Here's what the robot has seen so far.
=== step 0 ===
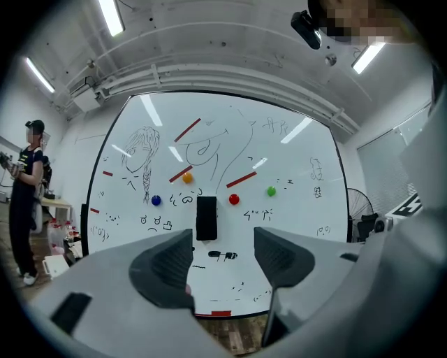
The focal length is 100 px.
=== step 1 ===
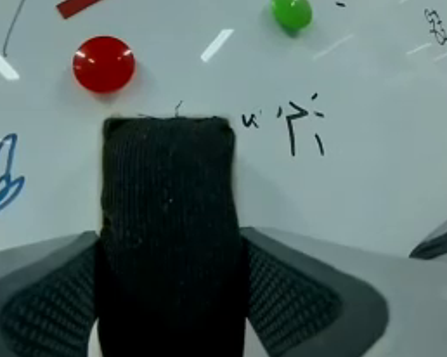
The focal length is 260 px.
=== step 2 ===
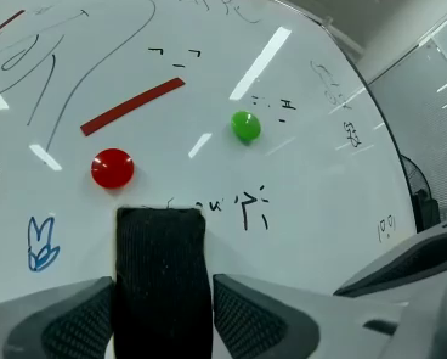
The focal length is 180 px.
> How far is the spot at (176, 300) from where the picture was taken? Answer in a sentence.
The estimated depth of the spot at (176, 300) from the camera is 7.5 centimeters.
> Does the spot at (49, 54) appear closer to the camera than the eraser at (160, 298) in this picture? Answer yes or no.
No
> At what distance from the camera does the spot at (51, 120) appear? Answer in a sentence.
From the lens, the spot at (51, 120) is about 9.9 centimeters away.
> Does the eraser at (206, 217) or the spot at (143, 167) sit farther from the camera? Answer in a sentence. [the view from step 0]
As for the eraser at (206, 217) and the spot at (143, 167), the farther away is the spot at (143, 167).
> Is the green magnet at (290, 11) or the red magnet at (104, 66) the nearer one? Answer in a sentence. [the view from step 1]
Of the green magnet at (290, 11) and the red magnet at (104, 66), nearest the camera position is the red magnet.
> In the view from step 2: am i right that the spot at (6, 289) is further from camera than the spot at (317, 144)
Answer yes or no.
No
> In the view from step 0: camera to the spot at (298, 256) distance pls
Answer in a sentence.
Seen from the camera, the spot at (298, 256) lies at a depth of 3.9 centimeters.
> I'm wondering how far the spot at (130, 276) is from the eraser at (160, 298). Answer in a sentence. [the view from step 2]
The estimated distance from the spot at (130, 276) to the eraser at (160, 298) is 1.8 centimeters.
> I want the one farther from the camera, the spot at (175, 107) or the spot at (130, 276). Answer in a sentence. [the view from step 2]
Comparing the spot at (175, 107) with the spot at (130, 276), the object at greater depth is the spot at (175, 107).
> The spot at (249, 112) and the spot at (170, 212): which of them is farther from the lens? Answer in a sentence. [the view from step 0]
Of the spot at (249, 112) and the spot at (170, 212), the one sitting further away is the spot at (249, 112).
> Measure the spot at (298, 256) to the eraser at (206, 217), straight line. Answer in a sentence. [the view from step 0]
The eraser at (206, 217) lies at a distance from the spot at (298, 256) of about 23.2 centimeters.
